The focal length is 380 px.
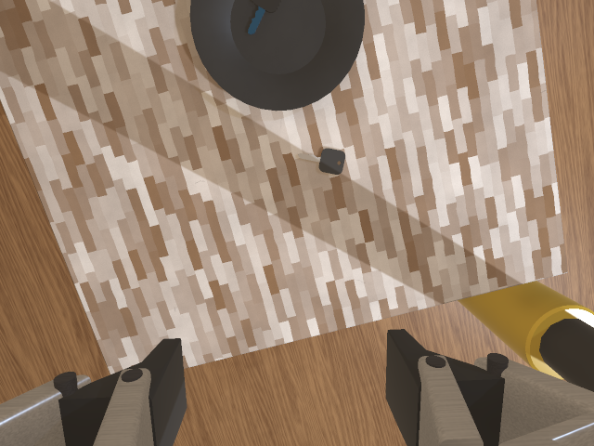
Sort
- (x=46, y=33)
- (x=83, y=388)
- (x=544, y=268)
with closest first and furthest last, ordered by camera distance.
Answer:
(x=83, y=388) → (x=46, y=33) → (x=544, y=268)

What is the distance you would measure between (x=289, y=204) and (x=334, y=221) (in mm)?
51

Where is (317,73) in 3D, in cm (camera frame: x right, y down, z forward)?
(2.0, -14.2, 36.0)

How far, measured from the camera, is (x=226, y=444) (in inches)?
45.31

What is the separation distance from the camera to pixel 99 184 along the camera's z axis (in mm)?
385

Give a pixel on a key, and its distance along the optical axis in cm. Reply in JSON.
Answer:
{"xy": [328, 161], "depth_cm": 38.4}

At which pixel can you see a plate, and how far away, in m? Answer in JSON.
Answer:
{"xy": [278, 49], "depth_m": 0.360}

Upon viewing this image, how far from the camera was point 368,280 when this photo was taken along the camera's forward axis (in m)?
0.414

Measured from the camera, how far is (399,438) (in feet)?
3.816

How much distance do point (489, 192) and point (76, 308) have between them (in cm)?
108.2

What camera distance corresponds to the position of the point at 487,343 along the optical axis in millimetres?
1107

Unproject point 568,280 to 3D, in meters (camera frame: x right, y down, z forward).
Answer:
(0.774, 0.163, 1.074)

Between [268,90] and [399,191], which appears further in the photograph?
[399,191]

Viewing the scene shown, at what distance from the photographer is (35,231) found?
3.296ft

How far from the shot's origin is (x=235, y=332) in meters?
0.422

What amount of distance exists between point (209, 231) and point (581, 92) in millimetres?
1064

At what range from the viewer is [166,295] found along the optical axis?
1.349ft

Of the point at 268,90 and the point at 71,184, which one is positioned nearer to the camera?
the point at 268,90

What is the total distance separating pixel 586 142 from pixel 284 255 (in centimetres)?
100.9
